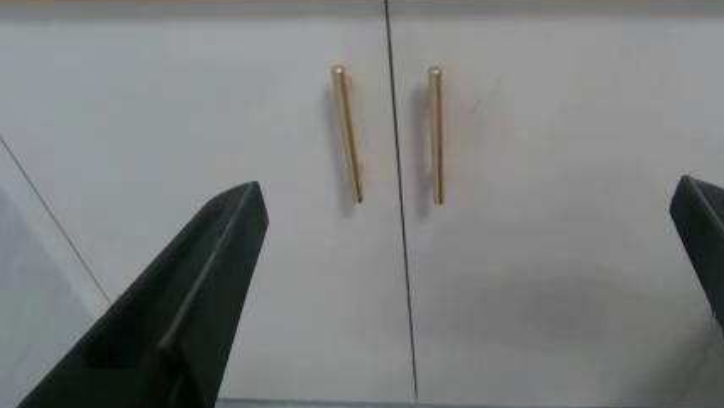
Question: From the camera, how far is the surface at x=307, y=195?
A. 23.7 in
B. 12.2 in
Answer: A

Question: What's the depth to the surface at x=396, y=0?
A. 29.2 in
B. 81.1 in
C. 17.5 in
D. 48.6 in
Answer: C

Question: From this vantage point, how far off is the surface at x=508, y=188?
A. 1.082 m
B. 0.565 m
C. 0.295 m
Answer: B

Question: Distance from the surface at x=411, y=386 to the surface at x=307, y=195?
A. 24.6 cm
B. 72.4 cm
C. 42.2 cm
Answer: C

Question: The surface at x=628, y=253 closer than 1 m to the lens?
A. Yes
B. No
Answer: A

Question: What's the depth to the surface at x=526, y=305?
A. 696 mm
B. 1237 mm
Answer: A

